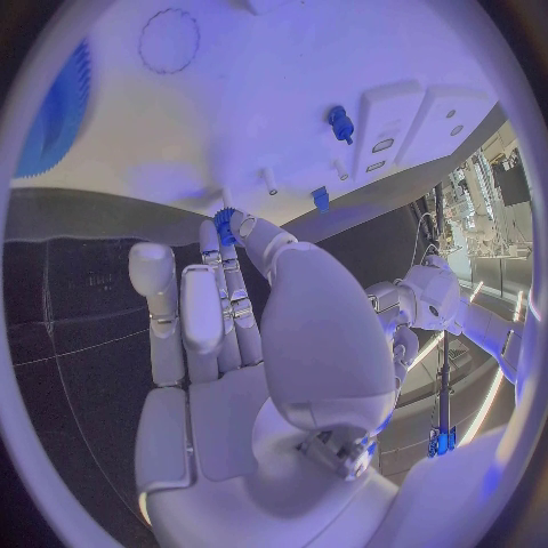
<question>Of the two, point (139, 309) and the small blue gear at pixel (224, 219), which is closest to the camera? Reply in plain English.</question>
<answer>Comparing how far point (139, 309) and the small blue gear at pixel (224, 219) are from the camera, the nearer is the small blue gear at pixel (224, 219).</answer>
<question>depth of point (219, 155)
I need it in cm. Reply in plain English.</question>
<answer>Point (219, 155) sits 9.1 cm from the camera.</answer>
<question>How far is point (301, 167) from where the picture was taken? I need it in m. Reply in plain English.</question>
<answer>Relative to the camera, point (301, 167) sits at a depth of 0.132 m.</answer>
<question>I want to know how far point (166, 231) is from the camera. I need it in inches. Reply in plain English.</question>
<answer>Seen from the camera, point (166, 231) lies at a depth of 6.0 in.</answer>
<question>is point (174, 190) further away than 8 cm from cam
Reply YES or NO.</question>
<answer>YES</answer>
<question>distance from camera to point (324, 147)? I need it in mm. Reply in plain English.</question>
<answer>The distance from the camera to point (324, 147) is 112 mm.</answer>
